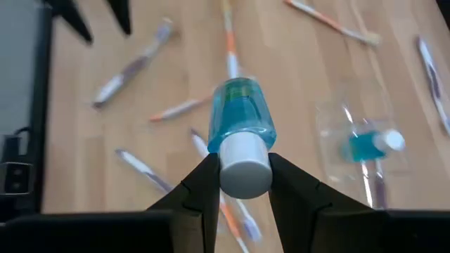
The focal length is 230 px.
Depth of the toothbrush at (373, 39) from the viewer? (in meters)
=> 0.403 m.
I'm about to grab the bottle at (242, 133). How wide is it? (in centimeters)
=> 3.3 cm.
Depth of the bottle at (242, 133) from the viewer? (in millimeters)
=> 106 mm.
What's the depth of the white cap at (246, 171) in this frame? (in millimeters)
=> 92 mm.
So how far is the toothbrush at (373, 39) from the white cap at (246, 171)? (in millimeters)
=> 438 mm.
